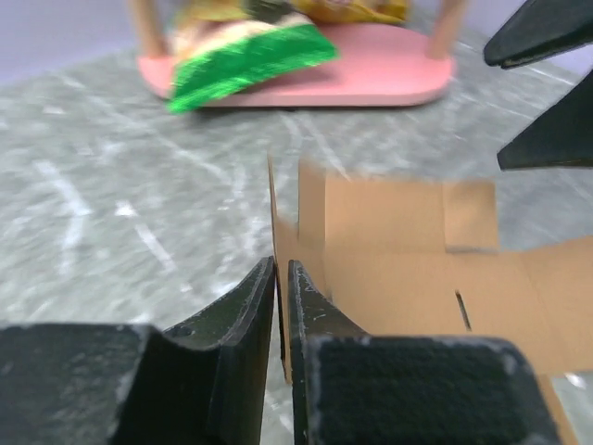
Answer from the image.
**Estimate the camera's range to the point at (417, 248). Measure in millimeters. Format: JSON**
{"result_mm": 301}

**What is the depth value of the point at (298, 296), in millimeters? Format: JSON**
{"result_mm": 102}

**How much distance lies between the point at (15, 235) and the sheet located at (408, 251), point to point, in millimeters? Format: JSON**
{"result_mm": 340}

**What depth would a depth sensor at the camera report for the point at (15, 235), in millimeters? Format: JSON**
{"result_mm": 315}

